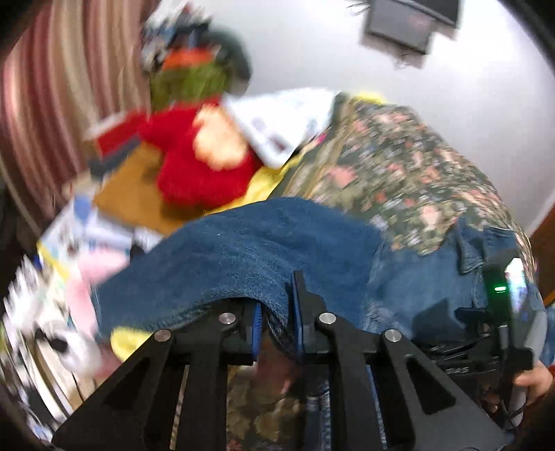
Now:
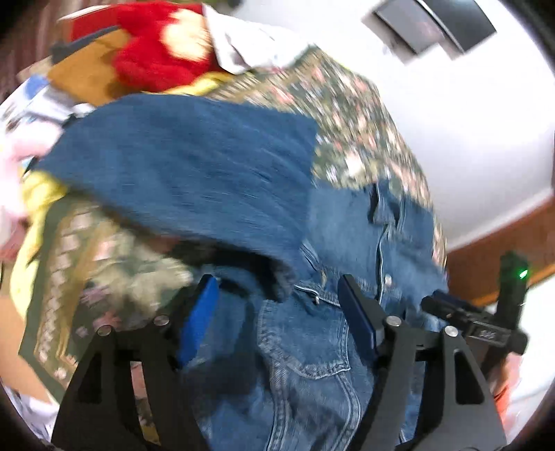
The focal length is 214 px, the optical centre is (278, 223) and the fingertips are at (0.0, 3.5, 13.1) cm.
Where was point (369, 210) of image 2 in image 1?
[456, 261]
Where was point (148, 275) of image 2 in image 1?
[268, 414]
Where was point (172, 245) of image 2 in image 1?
[285, 385]
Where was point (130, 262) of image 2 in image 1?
[250, 408]
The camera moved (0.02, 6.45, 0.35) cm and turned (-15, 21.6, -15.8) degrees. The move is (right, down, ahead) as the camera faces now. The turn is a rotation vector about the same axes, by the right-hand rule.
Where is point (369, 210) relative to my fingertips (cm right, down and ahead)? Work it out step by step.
In image 1: (456, 261)
Lens distortion: too large to triangulate
Depth ≈ 33.0 cm
Right of the camera ≈ 15.0 cm
Down from the camera ≈ -2.2 cm
Offset = (right, down, depth) − fingertips = (15.0, -2.2, 33.0) − (0.0, 3.5, 13.1) = (15.0, -5.7, 19.9) cm
Between the fingers? no
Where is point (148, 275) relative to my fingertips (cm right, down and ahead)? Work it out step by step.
In image 1: (268, 414)
Lens distortion: too large to triangulate
Depth ≈ 12.5 cm
Right of the camera ≈ -9.0 cm
Down from the camera ≈ 3.6 cm
Offset = (right, down, depth) − fingertips = (-9.0, 3.6, 12.5) − (0.0, 3.5, 13.1) = (-9.0, 0.1, -0.6) cm
Between the fingers? no
